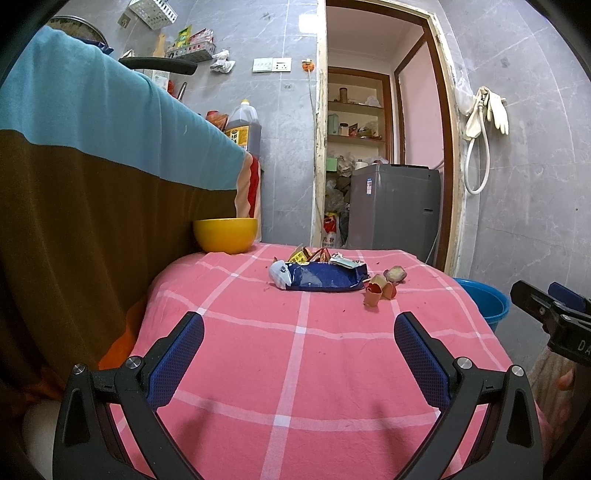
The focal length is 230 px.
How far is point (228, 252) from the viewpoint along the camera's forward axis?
411 millimetres

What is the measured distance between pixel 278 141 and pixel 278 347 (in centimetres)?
83.7

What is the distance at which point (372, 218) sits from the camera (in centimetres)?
127.4

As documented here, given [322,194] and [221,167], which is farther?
[322,194]

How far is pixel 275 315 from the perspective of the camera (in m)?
0.221

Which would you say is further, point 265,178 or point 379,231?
point 379,231

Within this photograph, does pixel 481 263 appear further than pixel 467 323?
Yes

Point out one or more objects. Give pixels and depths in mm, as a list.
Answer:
- pink checked tablecloth [296, 369]: 154 mm
- yellow bowl [225, 235]: 392 mm
- blue snack wrapper [325, 277]: 277 mm

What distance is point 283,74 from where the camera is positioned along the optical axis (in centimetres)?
76.6

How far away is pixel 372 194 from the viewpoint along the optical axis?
49.64 inches

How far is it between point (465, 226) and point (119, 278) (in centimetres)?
123.7

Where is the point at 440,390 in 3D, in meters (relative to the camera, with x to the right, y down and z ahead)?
(0.052, 0.051, 0.058)

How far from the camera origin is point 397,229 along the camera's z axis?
1.266 m

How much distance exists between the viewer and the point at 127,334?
174 mm

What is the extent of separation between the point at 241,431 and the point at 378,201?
1294 millimetres

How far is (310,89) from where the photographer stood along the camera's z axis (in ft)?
2.577

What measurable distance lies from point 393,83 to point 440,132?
1067mm

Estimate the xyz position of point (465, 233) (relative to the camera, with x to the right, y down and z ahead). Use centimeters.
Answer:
(82.9, -7.5, 88.8)
